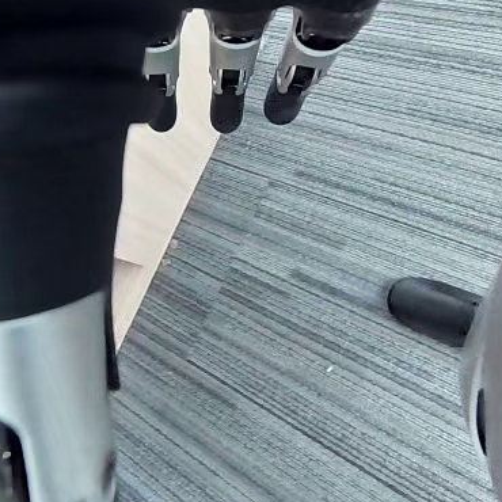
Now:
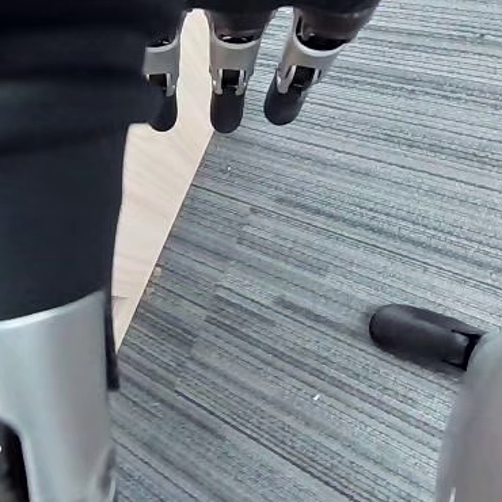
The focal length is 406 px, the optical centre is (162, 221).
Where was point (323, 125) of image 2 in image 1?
[345, 99]
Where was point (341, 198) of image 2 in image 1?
[361, 172]
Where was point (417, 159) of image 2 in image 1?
[440, 133]
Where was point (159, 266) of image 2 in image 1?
[175, 238]
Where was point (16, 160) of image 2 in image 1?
on the gripper
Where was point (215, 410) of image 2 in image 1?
[227, 380]
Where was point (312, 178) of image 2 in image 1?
[333, 152]
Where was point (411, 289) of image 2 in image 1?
[430, 263]
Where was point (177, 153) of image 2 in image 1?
[197, 123]
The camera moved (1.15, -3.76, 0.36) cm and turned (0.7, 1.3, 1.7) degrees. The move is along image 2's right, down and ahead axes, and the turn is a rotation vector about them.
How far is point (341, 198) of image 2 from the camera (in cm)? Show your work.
Same point in image 1: (361, 172)
Lens distortion: small
With the camera's turn undone = (361, 172) rotated by (-0.7, -1.3, -1.7) degrees = (348, 172)
Shift in y = 172 - 198 = -26 px
Pixels from centre = 172 - 221 = -49 px
Depth = (focal length * move down - pixels from centre * move ahead) / shift = (406 * (-3.76) - (-49) * 0.36) / (-26) = (-1526.56 - (-17.64)) / (-26) = -1508.92 / (-26) = 58.0 cm
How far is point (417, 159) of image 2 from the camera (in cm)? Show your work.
Same point in image 1: (440, 133)
Lens distortion: small
With the camera's turn undone = (440, 133) rotated by (-0.7, -1.3, -1.7) degrees = (423, 132)
Shift in y = 132 - 159 = -27 px
Pixels from centre = 132 - 221 = -89 px
Depth = (focal length * move down - pixels from centre * move ahead) / shift = (406 * (-3.76) - (-89) * 0.36) / (-27) = (-1526.56 - (-32.04)) / (-27) = -1494.52 / (-27) = 55.4 cm
